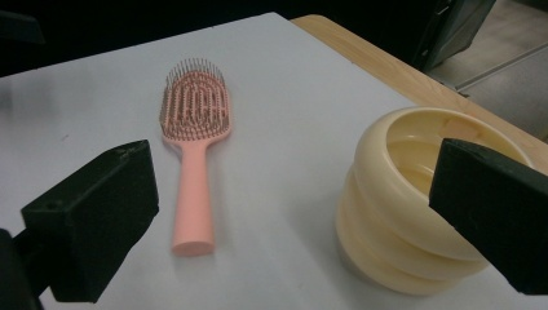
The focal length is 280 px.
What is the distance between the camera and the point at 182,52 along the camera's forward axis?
1.343 feet

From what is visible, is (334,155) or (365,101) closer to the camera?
(334,155)

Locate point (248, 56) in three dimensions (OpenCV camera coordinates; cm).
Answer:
(-3.6, -14.4, 40.9)

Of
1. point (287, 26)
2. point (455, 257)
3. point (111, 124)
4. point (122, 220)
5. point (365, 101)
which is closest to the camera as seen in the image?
point (122, 220)

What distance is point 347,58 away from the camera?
0.412 metres

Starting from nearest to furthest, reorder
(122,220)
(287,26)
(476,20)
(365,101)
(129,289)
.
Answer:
(122,220)
(129,289)
(365,101)
(287,26)
(476,20)

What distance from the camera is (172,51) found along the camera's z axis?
411mm

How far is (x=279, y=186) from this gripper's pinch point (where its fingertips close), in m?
0.150

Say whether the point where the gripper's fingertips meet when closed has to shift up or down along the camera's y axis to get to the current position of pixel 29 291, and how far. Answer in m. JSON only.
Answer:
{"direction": "down", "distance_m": 0.016}

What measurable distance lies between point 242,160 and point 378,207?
6.04 inches

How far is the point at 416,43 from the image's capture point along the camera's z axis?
1349mm

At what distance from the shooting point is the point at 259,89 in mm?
357

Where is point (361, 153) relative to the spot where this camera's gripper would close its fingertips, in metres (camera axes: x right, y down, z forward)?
(0.045, -0.008, 0.059)

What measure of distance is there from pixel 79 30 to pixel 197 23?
7.89 inches

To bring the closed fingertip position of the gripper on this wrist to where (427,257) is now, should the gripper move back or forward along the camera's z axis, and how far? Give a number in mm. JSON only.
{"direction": "forward", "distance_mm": 47}

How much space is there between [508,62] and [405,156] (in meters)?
2.235

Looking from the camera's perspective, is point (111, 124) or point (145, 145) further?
point (111, 124)

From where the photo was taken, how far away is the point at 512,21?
225.6 centimetres

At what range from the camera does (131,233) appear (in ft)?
0.238

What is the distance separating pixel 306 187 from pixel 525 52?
247.5 cm

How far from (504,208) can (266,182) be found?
20.6 cm

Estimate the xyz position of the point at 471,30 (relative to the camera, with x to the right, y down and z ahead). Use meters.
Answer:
(1.123, -0.708, 1.584)

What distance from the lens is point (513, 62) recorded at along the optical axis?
71.66 inches

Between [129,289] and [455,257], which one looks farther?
[129,289]

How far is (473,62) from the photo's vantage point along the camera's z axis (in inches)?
71.18

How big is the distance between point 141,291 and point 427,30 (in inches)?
60.84

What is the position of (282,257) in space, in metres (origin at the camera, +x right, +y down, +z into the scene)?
(0.007, 0.080, 0.217)
